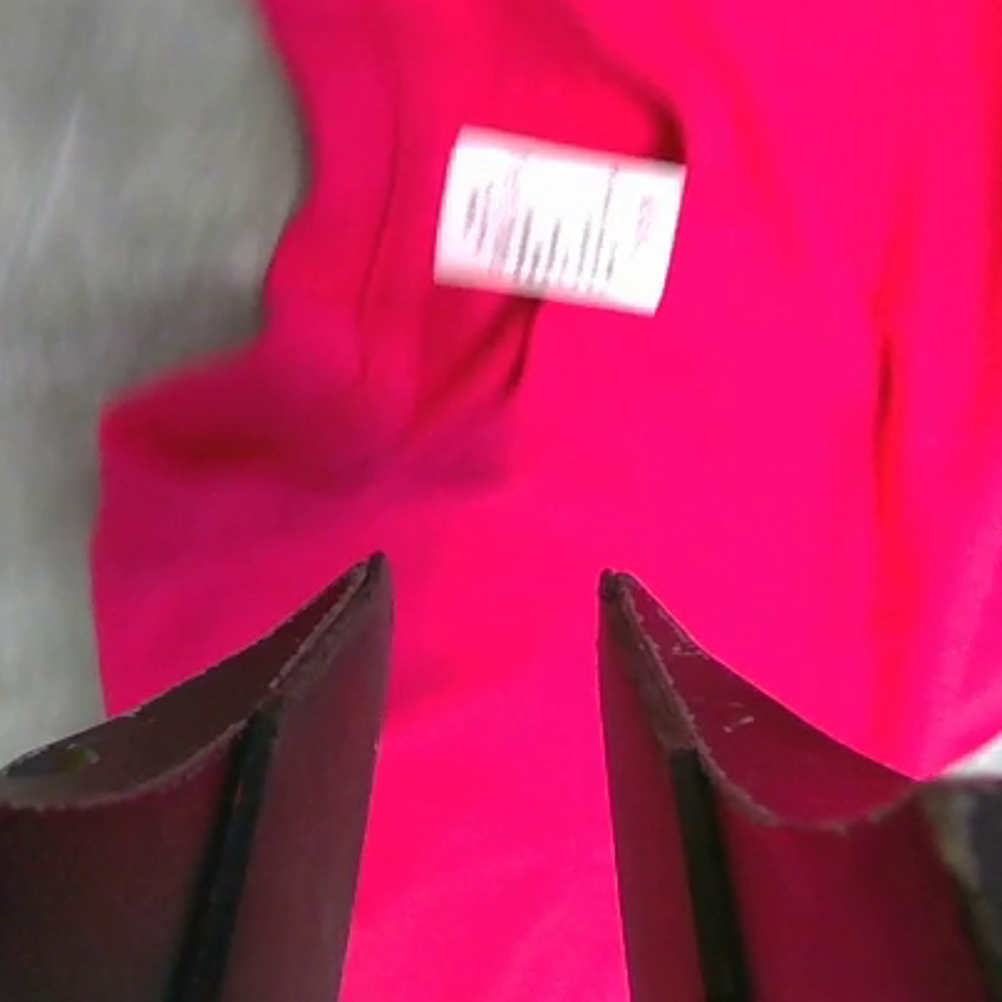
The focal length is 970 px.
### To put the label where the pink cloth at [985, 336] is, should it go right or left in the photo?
Right.

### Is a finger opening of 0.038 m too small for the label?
No.

